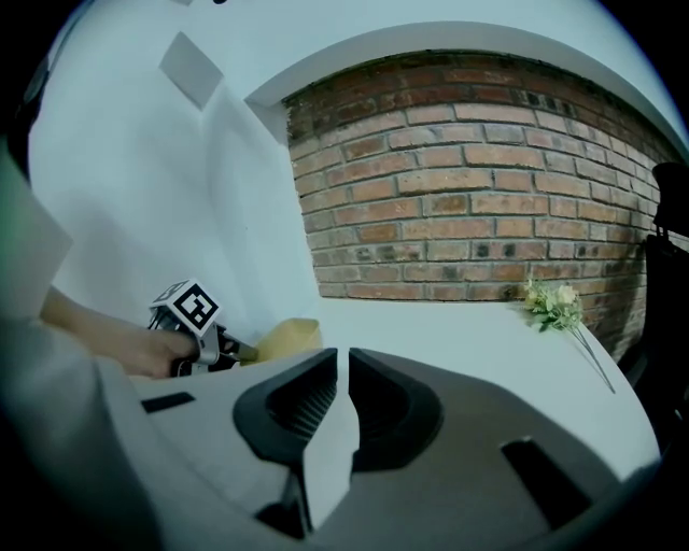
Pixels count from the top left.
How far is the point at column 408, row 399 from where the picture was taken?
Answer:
The point at column 408, row 399 appears at a camera distance of 2.1 inches.
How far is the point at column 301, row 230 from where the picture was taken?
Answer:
The point at column 301, row 230 appears at a camera distance of 20.3 inches.
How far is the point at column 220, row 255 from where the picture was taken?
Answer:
The point at column 220, row 255 appears at a camera distance of 14.2 inches.
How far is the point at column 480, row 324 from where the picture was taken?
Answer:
The point at column 480, row 324 appears at a camera distance of 12.3 inches.
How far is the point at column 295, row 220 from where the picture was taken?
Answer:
The point at column 295, row 220 appears at a camera distance of 19.3 inches.
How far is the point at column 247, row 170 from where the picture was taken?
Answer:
The point at column 247, row 170 appears at a camera distance of 13.3 inches.
